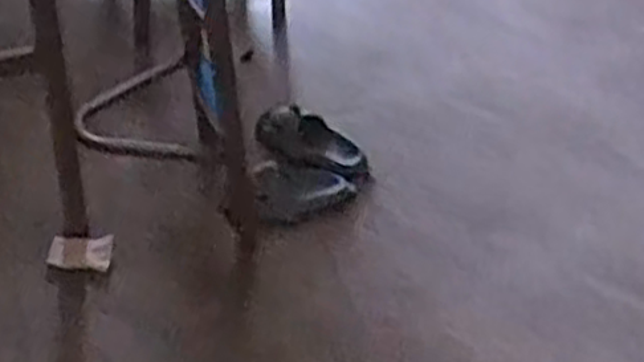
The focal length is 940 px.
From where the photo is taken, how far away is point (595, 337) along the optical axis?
1.610 m

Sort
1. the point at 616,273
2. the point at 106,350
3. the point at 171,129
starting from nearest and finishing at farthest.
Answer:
the point at 106,350
the point at 616,273
the point at 171,129

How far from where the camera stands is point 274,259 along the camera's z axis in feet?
5.628

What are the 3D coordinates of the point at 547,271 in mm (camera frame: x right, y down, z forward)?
(405, 161, 1694)

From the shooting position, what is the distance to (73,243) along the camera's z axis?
1738 millimetres

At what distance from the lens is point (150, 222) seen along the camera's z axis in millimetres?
1740

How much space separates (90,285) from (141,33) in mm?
854

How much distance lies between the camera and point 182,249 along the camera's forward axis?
1.726 meters

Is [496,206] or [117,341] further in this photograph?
[496,206]

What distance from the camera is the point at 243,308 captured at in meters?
1.621

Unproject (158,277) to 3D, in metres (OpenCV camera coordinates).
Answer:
(-0.302, 0.178, 1.729)

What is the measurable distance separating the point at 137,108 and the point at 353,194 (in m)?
0.459

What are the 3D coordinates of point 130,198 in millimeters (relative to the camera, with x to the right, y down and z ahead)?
(-354, 32, 1728)

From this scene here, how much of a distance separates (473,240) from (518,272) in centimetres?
12.5

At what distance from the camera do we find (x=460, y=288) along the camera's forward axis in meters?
1.687

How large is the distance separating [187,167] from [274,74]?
1.456 feet

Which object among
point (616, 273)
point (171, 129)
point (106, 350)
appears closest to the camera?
point (106, 350)

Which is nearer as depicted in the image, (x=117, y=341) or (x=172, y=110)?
(x=117, y=341)

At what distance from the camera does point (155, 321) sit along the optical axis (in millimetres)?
1722

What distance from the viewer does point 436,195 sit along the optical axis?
6.140ft

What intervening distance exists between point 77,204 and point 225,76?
39.7cm

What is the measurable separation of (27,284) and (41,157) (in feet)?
0.815

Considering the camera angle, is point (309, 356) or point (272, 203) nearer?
point (309, 356)
